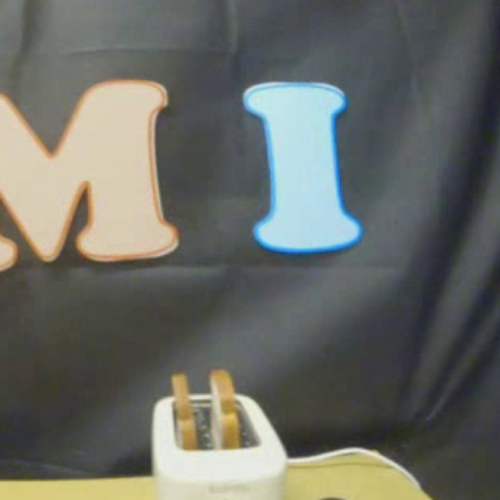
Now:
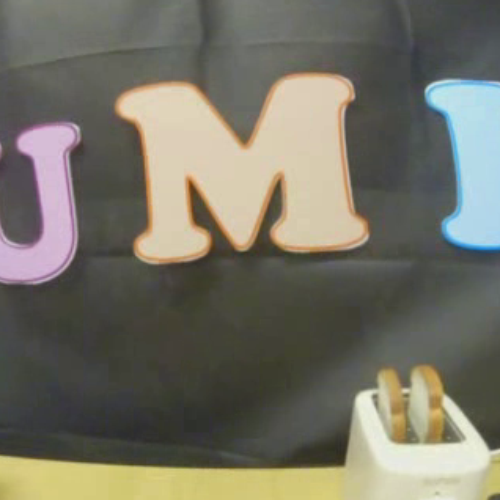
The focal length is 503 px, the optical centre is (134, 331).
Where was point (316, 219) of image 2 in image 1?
[123, 227]
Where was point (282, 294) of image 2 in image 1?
[91, 304]
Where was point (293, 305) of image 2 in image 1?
[102, 314]
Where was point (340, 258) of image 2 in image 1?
[149, 266]
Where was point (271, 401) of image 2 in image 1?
[88, 411]
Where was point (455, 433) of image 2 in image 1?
[252, 438]
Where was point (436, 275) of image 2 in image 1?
[250, 280]
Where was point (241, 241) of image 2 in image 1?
[46, 251]
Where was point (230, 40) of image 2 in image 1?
[49, 49]
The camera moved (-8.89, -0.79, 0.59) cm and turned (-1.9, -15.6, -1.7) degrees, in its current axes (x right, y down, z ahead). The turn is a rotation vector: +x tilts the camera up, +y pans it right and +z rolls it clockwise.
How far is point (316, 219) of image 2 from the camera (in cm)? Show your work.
In image 1: (123, 227)
Lens distortion: too large to triangulate
Depth by eye ≈ 70.1 cm
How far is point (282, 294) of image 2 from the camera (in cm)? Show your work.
In image 1: (91, 304)
Lens distortion: too large to triangulate
Depth by eye ≈ 74.6 cm
